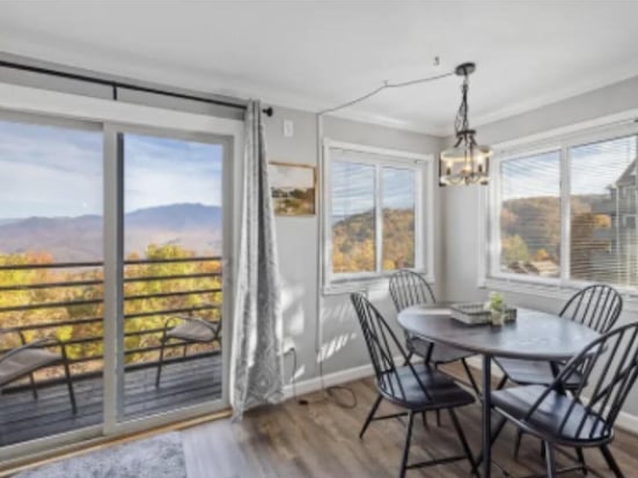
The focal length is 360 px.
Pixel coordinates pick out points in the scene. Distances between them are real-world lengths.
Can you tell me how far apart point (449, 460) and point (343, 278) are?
5.68ft

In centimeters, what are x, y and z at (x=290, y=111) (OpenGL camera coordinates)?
(-25, 108, -310)

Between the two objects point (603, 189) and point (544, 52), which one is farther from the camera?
point (603, 189)

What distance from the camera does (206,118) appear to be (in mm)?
2703

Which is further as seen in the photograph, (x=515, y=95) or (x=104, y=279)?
(x=515, y=95)

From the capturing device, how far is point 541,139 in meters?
3.18

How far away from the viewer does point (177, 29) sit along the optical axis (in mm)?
2089

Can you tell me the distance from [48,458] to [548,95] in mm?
4462

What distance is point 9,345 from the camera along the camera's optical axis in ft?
7.40

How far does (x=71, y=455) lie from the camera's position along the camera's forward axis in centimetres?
224

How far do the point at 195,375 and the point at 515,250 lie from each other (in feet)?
10.1

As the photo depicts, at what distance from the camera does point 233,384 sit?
8.88 ft

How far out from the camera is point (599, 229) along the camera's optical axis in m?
2.85

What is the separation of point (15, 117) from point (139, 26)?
3.17 ft

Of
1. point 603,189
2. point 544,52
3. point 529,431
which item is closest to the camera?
point 529,431

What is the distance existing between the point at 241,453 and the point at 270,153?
2.18 metres

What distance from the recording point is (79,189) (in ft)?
7.91

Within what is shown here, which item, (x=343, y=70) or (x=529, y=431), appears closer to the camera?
(x=529, y=431)

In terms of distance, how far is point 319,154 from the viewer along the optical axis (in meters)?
3.24

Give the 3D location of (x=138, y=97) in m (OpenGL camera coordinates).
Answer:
(-1.25, 0.98, -2.52)

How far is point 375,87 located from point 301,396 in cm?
262

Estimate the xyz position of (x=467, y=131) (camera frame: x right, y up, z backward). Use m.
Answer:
(0.93, 0.68, -2.30)

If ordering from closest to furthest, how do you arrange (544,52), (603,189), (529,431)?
(529,431)
(544,52)
(603,189)
